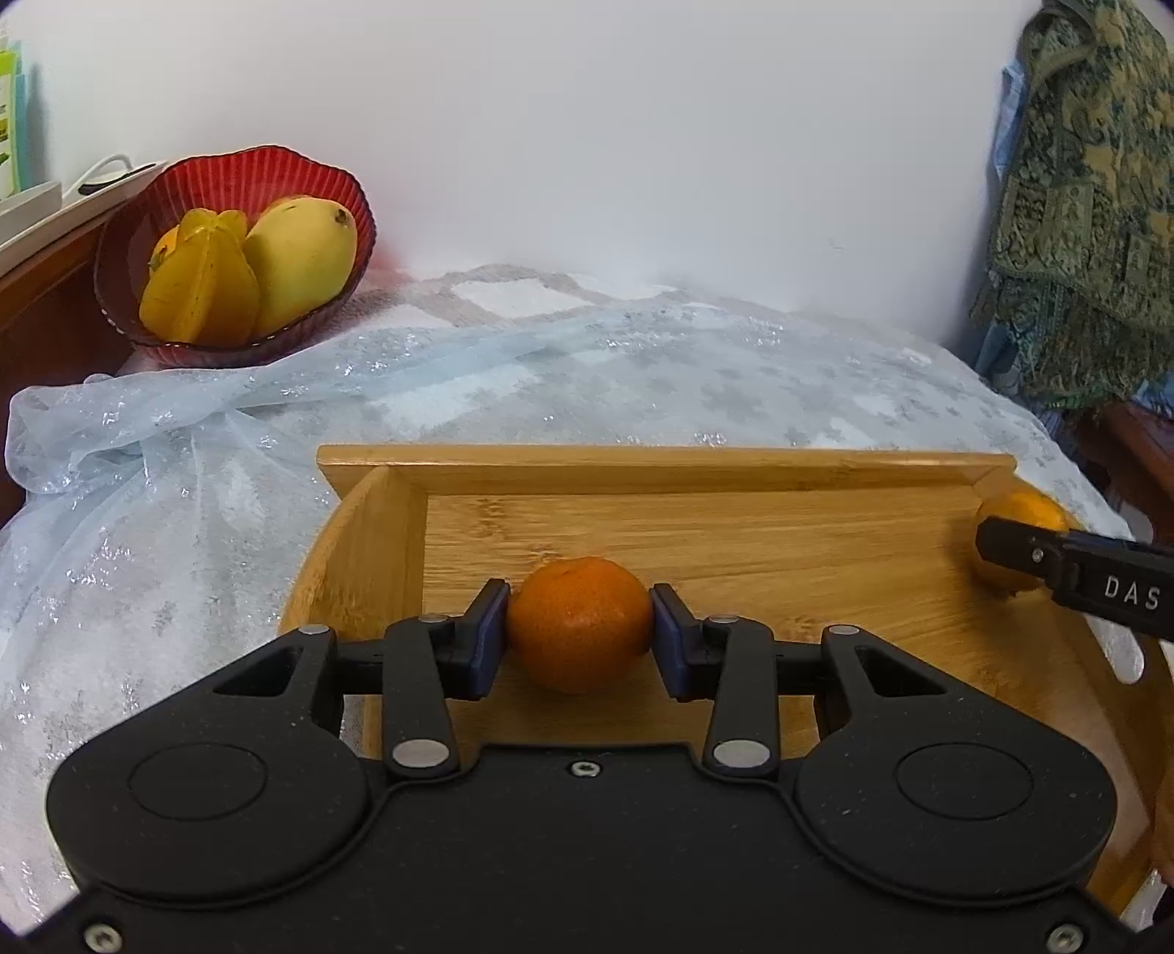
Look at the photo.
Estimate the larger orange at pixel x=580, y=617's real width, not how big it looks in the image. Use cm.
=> 3.7 centimeters
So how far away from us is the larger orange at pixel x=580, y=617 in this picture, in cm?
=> 12.6 centimeters
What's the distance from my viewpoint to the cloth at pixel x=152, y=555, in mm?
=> 168 millimeters
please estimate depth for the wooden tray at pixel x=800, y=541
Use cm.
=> 21.2 centimeters
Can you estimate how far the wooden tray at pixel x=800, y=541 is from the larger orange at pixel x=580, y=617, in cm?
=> 12.5 centimeters
